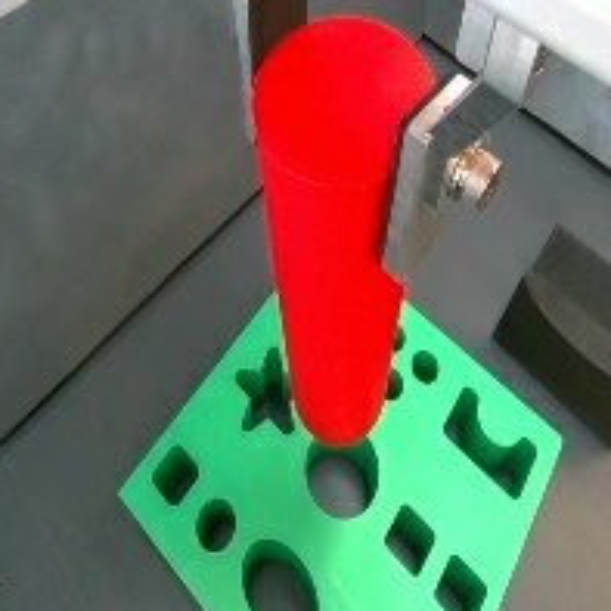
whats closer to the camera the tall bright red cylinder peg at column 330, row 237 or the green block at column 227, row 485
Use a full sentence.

Weighing the tall bright red cylinder peg at column 330, row 237 against the green block at column 227, row 485 for camera distance, the nearer is the tall bright red cylinder peg.

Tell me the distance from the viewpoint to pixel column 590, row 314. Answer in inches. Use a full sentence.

The estimated depth of pixel column 590, row 314 from the camera is 18.0 in.

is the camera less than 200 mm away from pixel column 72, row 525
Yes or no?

no

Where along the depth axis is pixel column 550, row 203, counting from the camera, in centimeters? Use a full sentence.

Looking through the camera, pixel column 550, row 203 is about 52.0 cm away.

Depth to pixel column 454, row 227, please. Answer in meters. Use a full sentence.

The z-distance from the camera to pixel column 454, row 227 is 0.503 m.

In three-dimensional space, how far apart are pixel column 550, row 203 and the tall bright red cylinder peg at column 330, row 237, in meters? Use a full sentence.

Pixel column 550, row 203 and the tall bright red cylinder peg at column 330, row 237 sit about 0.465 m from each other.

